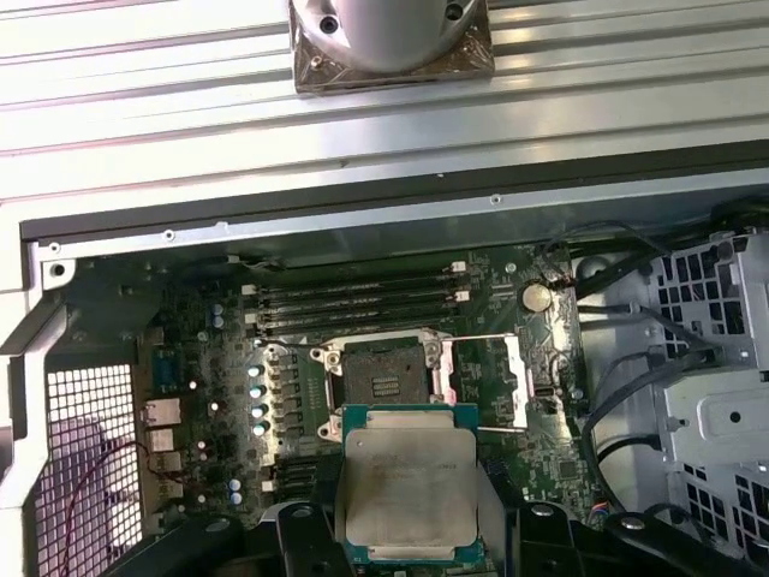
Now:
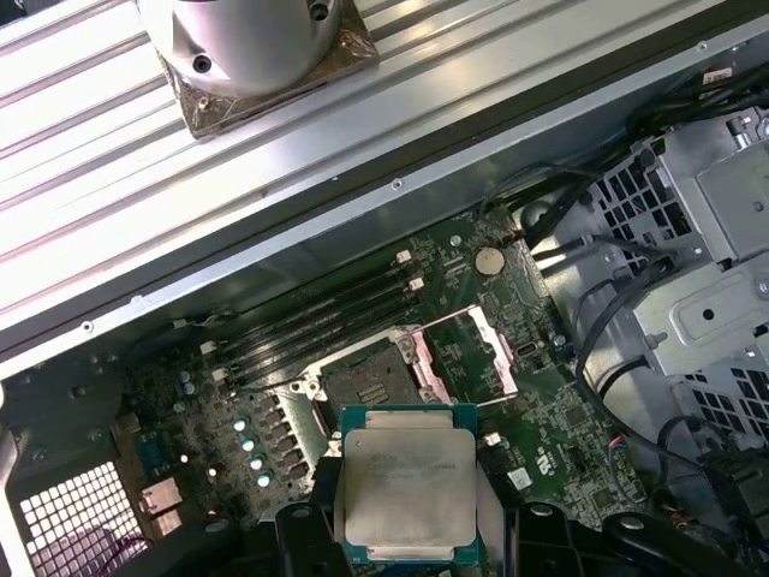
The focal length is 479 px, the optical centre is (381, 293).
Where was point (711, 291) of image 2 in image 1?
[746, 396]
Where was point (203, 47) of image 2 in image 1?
[336, 10]
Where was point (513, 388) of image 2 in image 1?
[523, 424]
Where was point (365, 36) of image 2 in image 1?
[488, 48]
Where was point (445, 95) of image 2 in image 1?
[542, 128]
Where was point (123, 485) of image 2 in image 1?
[132, 390]
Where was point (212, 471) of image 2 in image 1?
[214, 406]
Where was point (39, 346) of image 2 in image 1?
[121, 238]
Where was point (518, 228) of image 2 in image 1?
[573, 276]
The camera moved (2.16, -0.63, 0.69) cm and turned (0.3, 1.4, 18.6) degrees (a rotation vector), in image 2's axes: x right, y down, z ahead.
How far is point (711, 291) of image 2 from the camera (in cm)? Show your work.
In image 1: (746, 396)
Lens distortion: small
With the camera's turn undone = (746, 396) rotated by (-0.3, -1.4, -18.6) degrees = (742, 279)
Parallax in x = 742 - 711 = 31 px
Pixels from centre = 742 - 381 = 361 px
Depth = (focal length * move right - pixels from centre * move ahead) / parallax = (479 * 2.16 - 361 * 0.69) / 31 = (1034.64 - 249.09) / 31 = 785.55 / 31 = 25.3 cm
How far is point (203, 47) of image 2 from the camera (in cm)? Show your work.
In image 1: (336, 10)
Lens distortion: small
With the camera's turn undone = (336, 10) rotated by (-0.3, -1.4, -18.6) degrees = (237, 43)
Parallax in x = 237 - 203 = 34 px
Pixels from centre = 237 - 381 = -144 px
Depth = (focal length * move right - pixels from centre * move ahead) / parallax = (479 * 2.16 - (-144) * 0.69) / 34 = (1034.64 - (-99.36)) / 34 = 1134 / 34 = 33.4 cm
